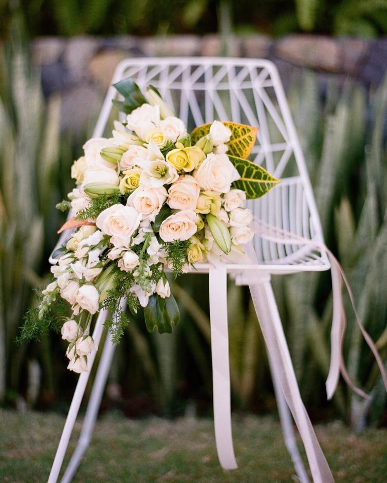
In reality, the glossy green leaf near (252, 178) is 0.049 m wide.
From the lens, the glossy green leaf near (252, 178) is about 1.103 m away.
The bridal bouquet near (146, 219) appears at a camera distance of 1.003 m.
